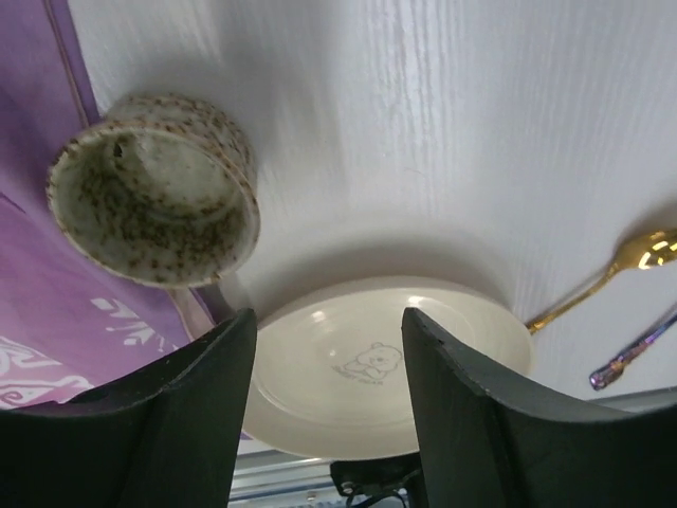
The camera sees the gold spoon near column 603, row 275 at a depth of 25.0cm.
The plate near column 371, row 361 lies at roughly 28.7cm from the camera.
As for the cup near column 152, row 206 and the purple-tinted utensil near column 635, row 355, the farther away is the purple-tinted utensil.
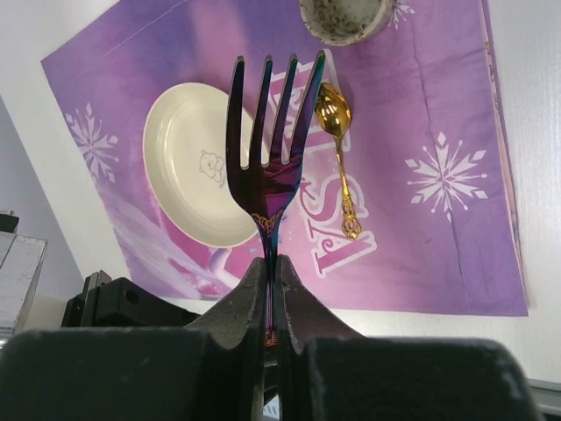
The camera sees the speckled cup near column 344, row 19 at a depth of 29.2cm.
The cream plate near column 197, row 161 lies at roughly 43.5cm from the camera.
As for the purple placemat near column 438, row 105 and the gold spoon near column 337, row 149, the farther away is the gold spoon.
